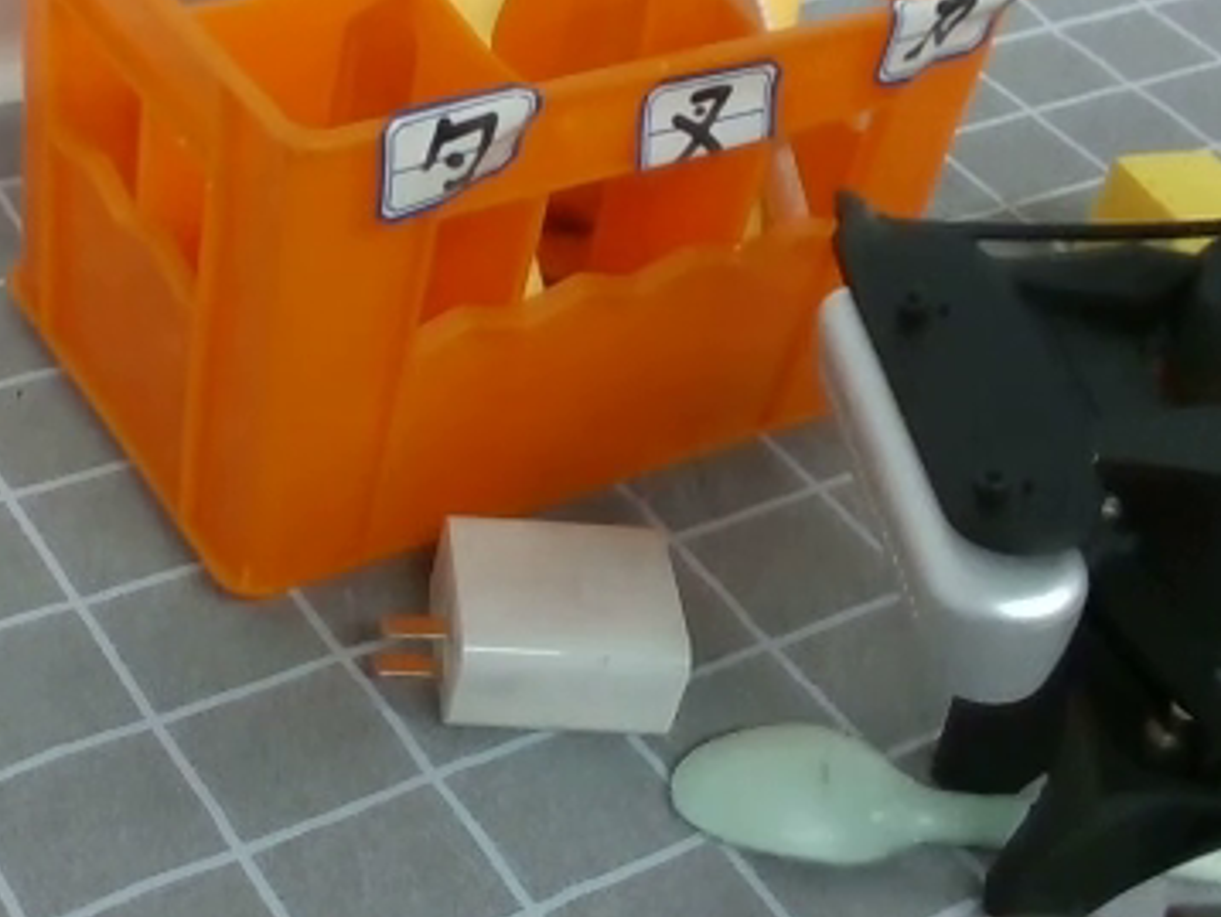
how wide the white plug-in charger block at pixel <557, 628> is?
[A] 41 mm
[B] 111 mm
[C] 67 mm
C
